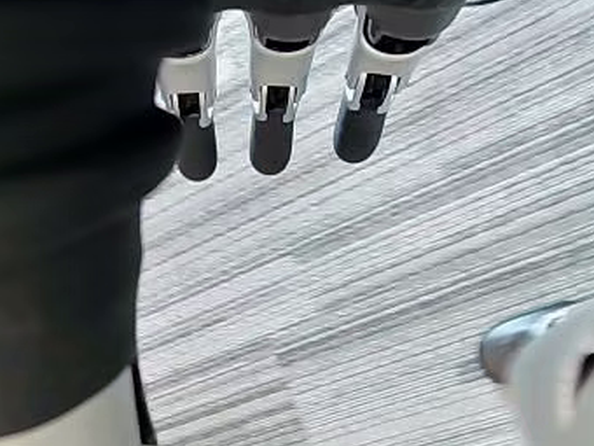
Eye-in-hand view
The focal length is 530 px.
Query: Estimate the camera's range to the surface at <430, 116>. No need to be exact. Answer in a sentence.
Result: The z-distance from the camera to the surface at <430, 116> is 56 cm.
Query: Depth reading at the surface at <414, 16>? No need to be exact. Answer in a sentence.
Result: The distance between the camera and the surface at <414, 16> comes out to 12 cm.
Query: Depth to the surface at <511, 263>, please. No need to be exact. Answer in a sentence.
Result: The surface at <511, 263> is at a depth of 54 cm.
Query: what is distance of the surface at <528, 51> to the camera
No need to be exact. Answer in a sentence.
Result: Measured from the camera, the surface at <528, 51> is 54 cm away.
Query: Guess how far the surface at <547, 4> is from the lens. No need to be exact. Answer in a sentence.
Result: The range from the camera to the surface at <547, 4> is 54 cm.
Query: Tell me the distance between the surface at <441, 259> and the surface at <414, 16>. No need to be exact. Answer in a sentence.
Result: Going straight from the surface at <441, 259> to the surface at <414, 16> covers 46 cm.
